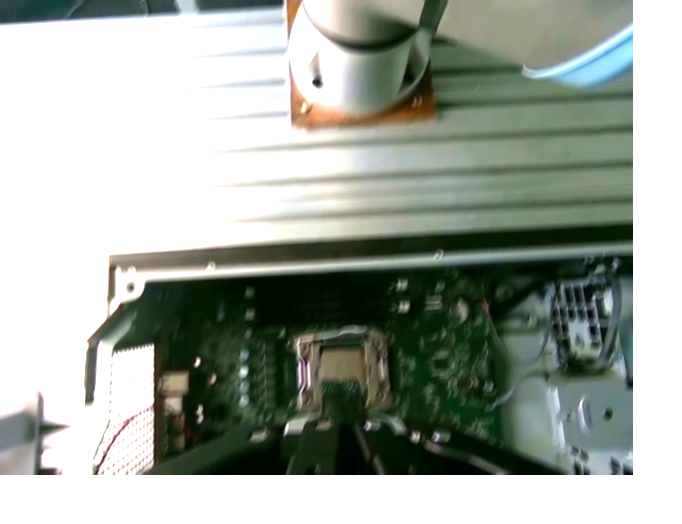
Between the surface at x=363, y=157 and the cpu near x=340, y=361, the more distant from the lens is the surface at x=363, y=157.
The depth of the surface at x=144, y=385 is 31.8 centimetres.
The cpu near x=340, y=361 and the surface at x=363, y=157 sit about 21.5 centimetres from each other.
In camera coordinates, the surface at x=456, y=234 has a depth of 23.6 centimetres.
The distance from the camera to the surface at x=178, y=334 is 37.5 centimetres.
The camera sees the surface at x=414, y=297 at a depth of 37.8 centimetres.
